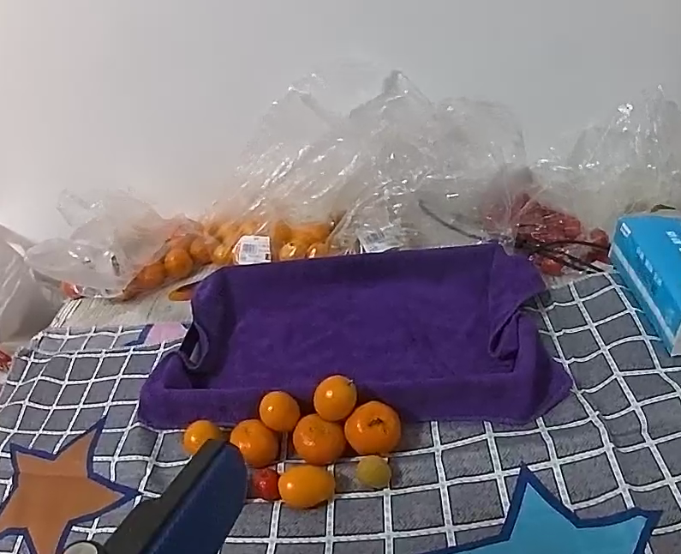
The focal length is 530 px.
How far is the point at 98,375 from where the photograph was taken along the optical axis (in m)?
0.553

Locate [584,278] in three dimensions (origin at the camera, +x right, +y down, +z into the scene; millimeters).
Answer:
(256, 0, 515)

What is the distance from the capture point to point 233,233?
2.250 ft

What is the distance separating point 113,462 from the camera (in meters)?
0.432

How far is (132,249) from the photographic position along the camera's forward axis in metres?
0.614

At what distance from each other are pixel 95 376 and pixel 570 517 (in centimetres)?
50.6

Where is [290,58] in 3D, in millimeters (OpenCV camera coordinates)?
(-74, -274, 634)

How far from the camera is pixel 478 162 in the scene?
1.703 ft

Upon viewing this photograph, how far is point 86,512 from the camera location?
1.286 ft

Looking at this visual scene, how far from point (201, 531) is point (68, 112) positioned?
30.40 inches

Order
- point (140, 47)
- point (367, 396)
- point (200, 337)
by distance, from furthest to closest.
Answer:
point (140, 47) > point (200, 337) > point (367, 396)

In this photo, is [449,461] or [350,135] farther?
[350,135]

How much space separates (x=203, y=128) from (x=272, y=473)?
484mm

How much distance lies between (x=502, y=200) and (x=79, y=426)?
1.665 ft

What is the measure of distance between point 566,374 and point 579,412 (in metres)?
0.042

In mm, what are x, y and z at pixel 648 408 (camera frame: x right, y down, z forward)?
(238, 105, 355)

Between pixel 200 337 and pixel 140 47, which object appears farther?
pixel 140 47

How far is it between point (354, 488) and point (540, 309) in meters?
0.264

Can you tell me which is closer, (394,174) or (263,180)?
(394,174)

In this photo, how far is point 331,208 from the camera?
2.151 ft

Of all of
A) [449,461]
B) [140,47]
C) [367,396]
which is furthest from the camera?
[140,47]

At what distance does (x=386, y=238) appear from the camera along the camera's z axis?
2.000 feet

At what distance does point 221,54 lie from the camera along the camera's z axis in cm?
63.8
